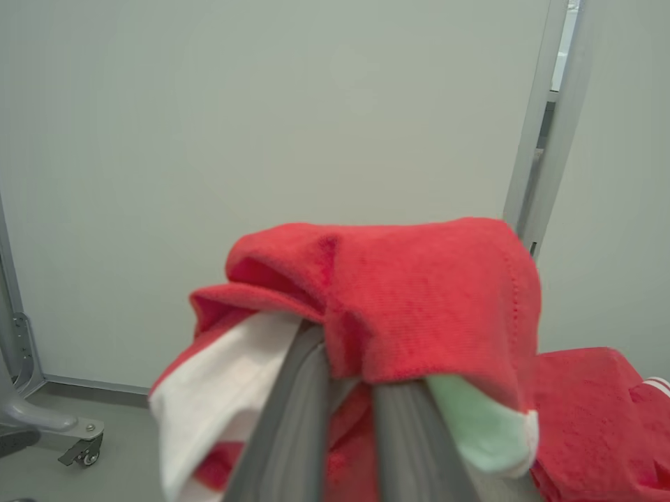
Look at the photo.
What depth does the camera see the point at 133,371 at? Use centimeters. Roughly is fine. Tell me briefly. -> Estimated at 75 cm.
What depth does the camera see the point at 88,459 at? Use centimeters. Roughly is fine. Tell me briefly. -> Estimated at 64 cm.
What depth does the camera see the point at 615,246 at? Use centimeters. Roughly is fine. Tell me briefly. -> Estimated at 61 cm.
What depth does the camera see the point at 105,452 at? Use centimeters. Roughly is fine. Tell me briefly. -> Estimated at 68 cm.
